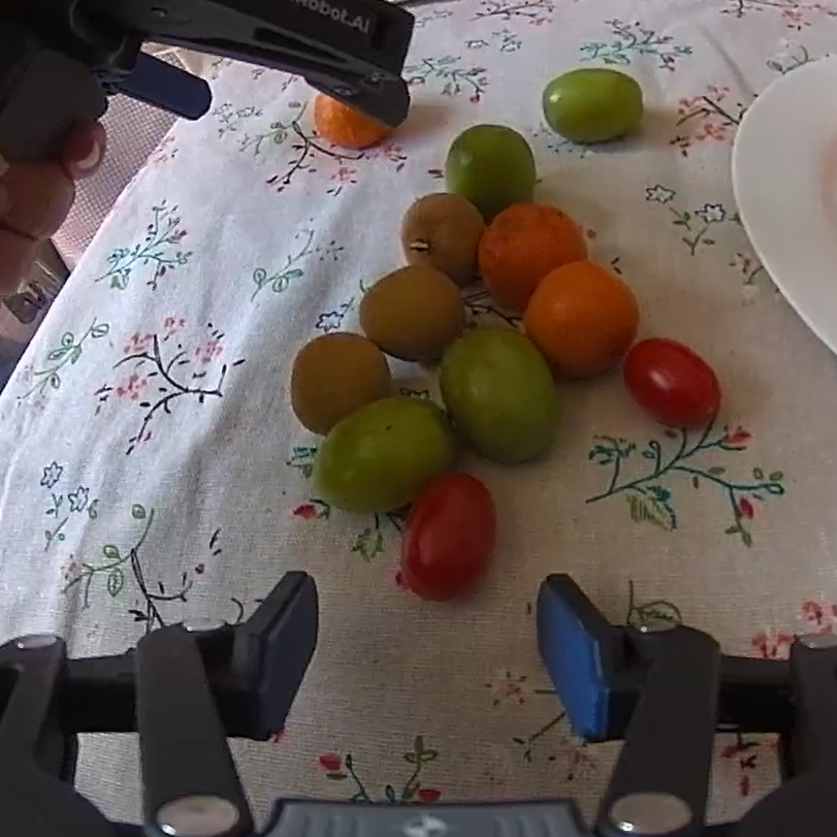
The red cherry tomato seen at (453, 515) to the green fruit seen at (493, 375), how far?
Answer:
4 cm
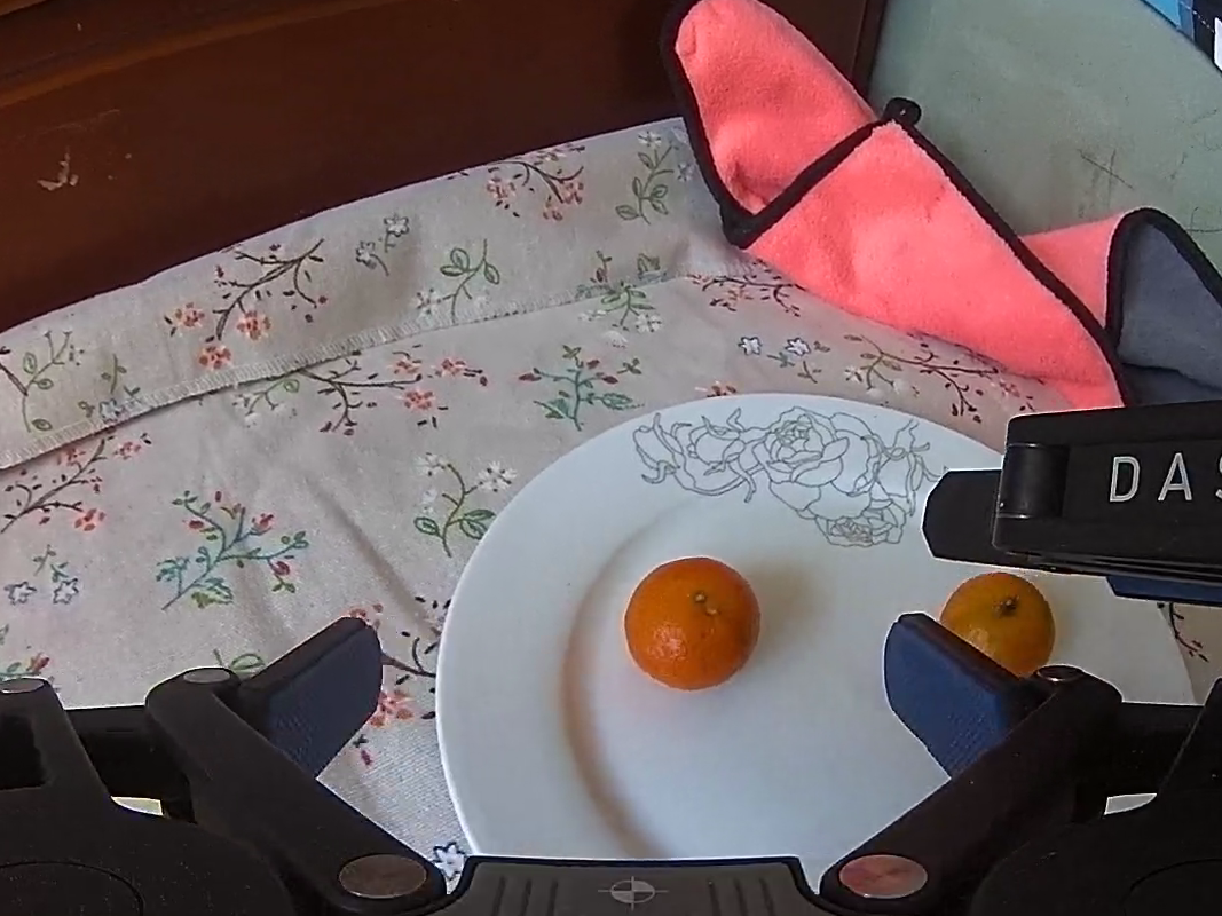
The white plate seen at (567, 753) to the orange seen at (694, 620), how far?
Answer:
4 cm
